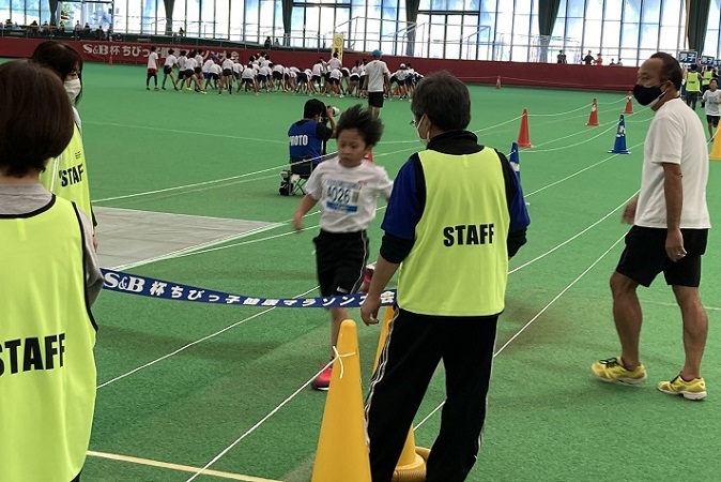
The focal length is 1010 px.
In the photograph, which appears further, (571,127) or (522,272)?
(571,127)

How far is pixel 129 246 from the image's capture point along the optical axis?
10.1m

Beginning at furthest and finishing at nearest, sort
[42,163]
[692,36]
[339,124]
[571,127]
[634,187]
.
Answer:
[692,36], [571,127], [634,187], [339,124], [42,163]

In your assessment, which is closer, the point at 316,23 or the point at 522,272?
the point at 522,272

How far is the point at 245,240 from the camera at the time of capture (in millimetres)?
10883

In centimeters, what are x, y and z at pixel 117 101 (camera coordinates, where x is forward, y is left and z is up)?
(3062, 740, 425)

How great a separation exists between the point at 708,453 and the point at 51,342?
153 inches

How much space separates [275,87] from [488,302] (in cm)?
4104

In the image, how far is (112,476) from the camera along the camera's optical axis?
15.4 feet

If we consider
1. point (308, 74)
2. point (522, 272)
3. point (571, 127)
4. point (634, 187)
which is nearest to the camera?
point (522, 272)

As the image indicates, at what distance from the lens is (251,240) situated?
35.7 feet

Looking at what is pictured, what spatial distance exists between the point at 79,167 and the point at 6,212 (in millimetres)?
3306

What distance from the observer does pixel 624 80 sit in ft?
162

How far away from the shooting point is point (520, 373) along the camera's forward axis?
660cm

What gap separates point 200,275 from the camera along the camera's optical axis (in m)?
9.09

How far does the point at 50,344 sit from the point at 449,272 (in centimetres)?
188

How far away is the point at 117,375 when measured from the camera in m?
6.22

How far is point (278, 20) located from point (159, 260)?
202 ft

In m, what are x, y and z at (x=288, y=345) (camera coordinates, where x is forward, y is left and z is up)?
(7.04, 0.50, -0.73)

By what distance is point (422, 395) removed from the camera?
4215 mm

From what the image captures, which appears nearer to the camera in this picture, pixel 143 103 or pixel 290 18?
pixel 143 103

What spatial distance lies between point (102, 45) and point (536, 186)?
147ft

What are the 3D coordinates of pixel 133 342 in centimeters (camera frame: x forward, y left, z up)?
(692, 156, -69)
